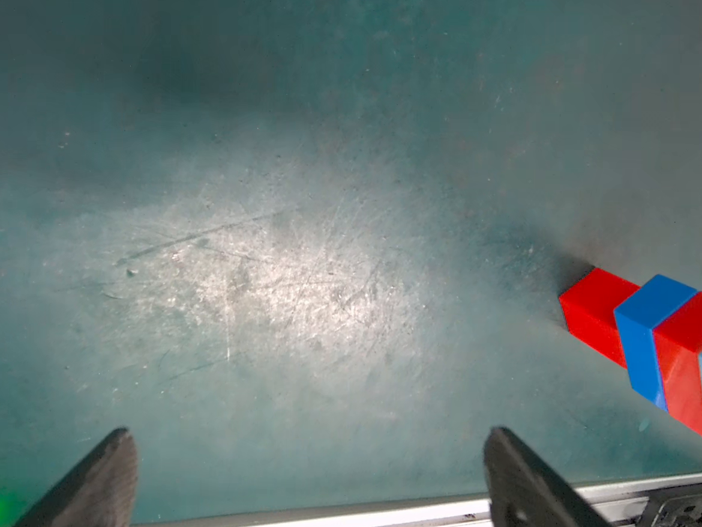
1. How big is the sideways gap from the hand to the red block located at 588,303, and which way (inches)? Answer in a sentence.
The sideways correction needed to align the end effector with the red block located at 588,303 is 6.3 in to the right.
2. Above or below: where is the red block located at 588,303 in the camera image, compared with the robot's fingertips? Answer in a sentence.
The red block located at 588,303 appears above the robot's fingertips in the camera image.
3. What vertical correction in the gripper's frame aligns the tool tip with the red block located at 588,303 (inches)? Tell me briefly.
Move 2.0 in down.
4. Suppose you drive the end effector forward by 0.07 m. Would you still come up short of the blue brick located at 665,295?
yes
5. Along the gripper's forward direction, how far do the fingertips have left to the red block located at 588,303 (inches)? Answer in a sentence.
Depth-wise, along the approach, the red block located at 588,303 lies in front of the fingers by 5.0 in.
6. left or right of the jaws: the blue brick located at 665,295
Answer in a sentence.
Relative to the gripper, the blue brick located at 665,295 is on the right.
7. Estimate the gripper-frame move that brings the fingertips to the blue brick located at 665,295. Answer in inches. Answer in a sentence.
You'd move 6.8 in to the right, 1.0 in down and 3.9 in forward.
